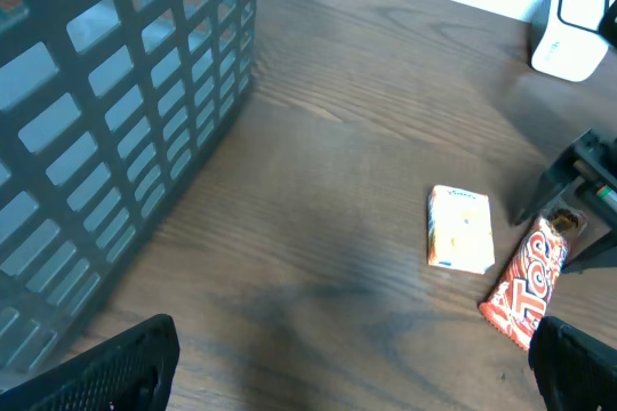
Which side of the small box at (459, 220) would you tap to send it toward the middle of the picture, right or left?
right
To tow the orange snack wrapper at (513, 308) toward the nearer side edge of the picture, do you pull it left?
no
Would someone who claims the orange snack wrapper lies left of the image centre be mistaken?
yes
